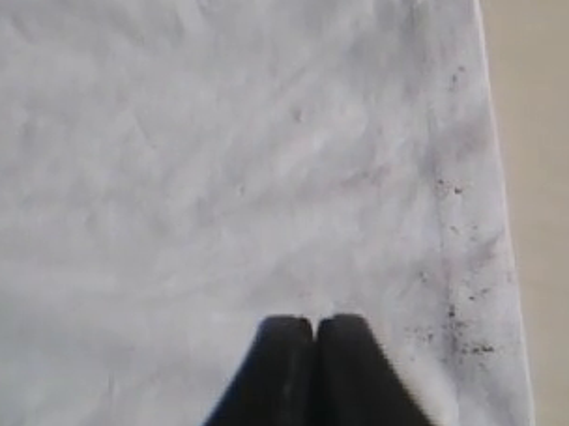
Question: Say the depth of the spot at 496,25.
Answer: Looks like 29.1 cm.

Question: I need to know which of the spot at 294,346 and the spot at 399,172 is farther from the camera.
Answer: The spot at 399,172 is farther.

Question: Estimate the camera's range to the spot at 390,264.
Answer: The depth is 26.9 cm.

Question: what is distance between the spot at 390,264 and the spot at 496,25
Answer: Just about 8.7 cm.

